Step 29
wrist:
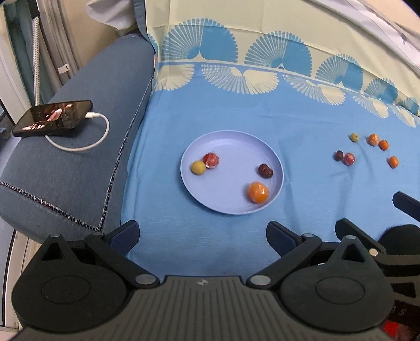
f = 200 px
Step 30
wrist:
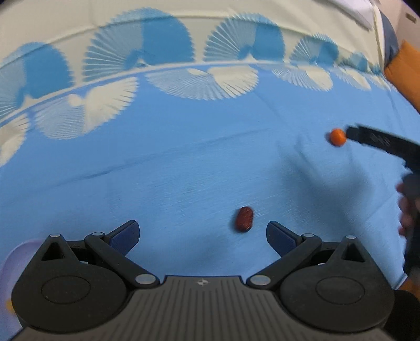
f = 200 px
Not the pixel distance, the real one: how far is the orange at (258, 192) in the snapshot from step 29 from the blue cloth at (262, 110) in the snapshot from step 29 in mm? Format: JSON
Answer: {"value_mm": 290}
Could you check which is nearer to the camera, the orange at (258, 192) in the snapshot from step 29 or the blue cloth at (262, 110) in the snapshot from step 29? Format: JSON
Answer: {"value": "orange"}
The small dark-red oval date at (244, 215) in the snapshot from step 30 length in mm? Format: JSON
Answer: {"value_mm": 31}
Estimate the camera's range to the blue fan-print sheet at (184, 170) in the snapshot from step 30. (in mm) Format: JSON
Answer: {"value_mm": 274}
